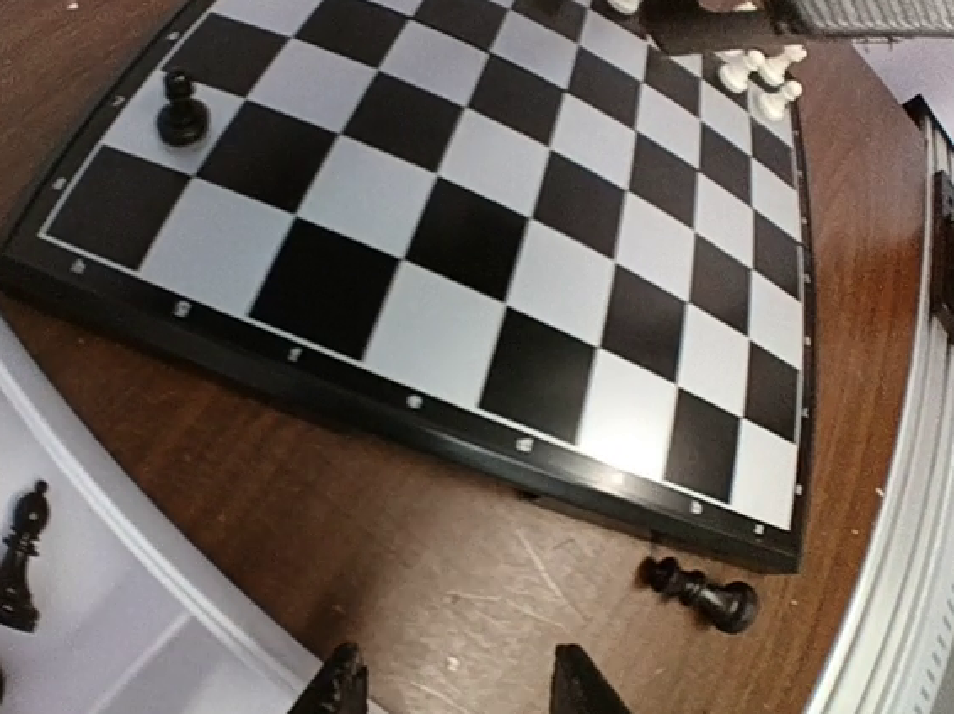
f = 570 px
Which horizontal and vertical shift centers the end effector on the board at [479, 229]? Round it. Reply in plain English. 1 centimetre to the right and 6 centimetres up to line up with the board.
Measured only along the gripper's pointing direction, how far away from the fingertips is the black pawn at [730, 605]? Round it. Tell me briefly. 6 centimetres or so.
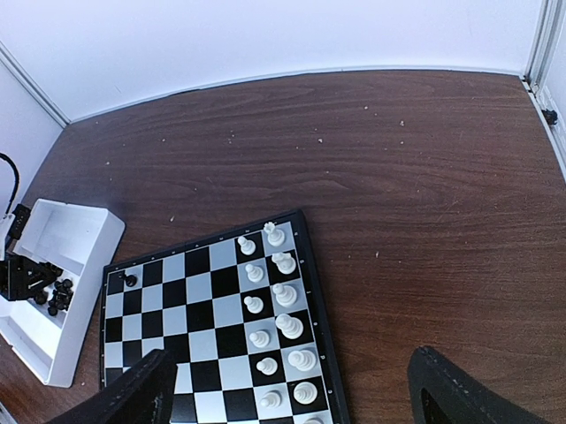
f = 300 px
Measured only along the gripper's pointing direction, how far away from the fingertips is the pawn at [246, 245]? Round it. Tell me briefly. 21 centimetres or so.
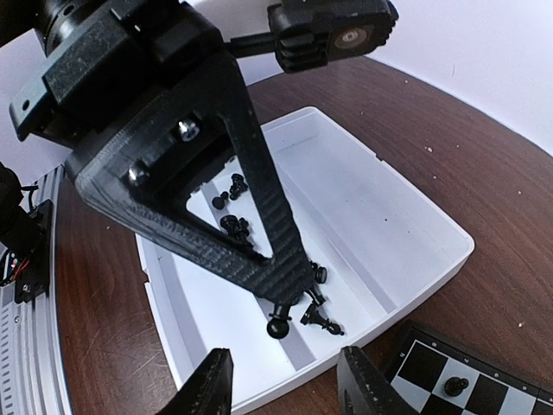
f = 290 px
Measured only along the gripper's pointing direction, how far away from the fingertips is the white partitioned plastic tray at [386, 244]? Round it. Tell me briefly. 17 centimetres or so.
